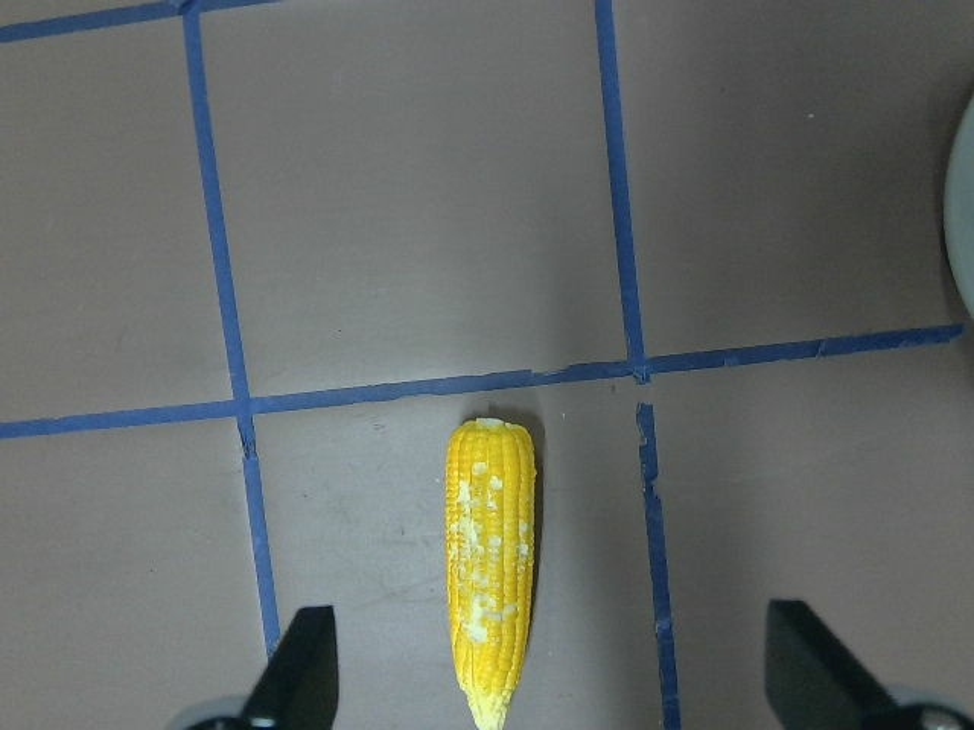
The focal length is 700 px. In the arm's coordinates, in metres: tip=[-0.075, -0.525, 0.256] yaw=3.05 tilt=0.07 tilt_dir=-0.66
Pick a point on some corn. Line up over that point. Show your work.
Corn: pixel (492, 452)
Spot straight below the gripper: (539, 434)
Offset right in the image: about -0.025 m
Offset up in the image: about -0.002 m
Image right, in the arm's axes = (cos(yaw), sin(yaw)) = (cos(3.05), sin(3.05)) = (-0.996, 0.091)
Image up, in the arm's axes = (-sin(yaw), cos(yaw)) = (-0.091, -0.996)
Move = offset right * image right + offset up * image up = -0.025 * (-0.996, 0.091) + (-0.002) * (-0.091, -0.996) = (0.025, 0.000) m
New position = tip + move = (-0.075, -0.525) + (0.025, 0.000) = (-0.050, -0.525) m
Distance to move = sqrt(0.025^2 + 0.000^2) = 0.025 m
Lined up before the move (within 0.02 m)? 0.025 >= 0.02, so no
